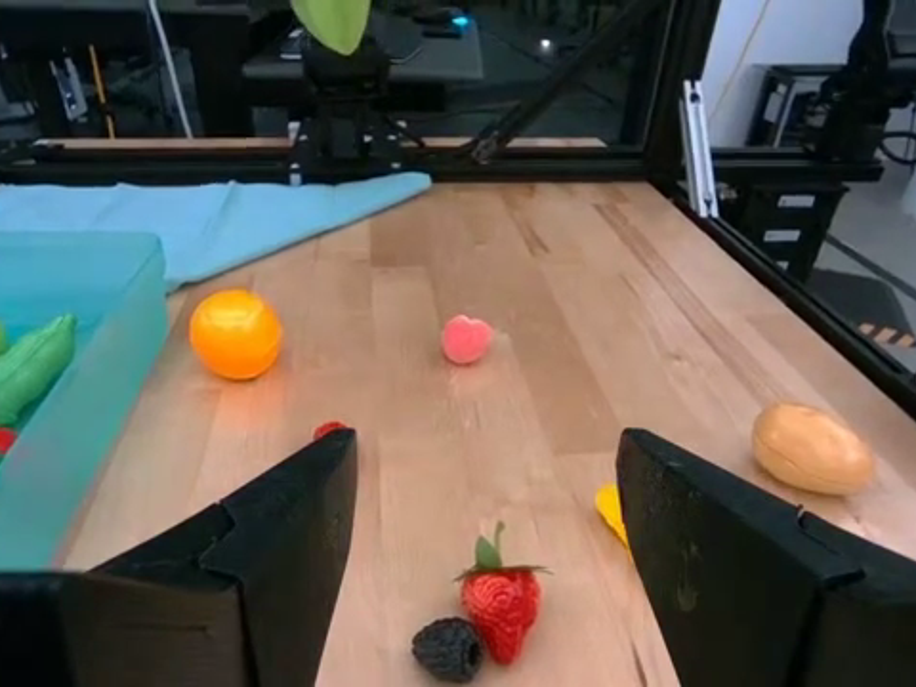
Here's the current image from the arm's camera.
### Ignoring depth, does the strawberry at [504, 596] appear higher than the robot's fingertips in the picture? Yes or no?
No

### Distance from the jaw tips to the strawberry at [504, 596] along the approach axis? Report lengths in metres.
0.10 m

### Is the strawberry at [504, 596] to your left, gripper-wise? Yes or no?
No

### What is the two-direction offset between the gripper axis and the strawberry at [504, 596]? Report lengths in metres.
Right by 0.02 m, down by 0.12 m

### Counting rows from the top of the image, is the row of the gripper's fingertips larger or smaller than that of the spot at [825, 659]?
Smaller

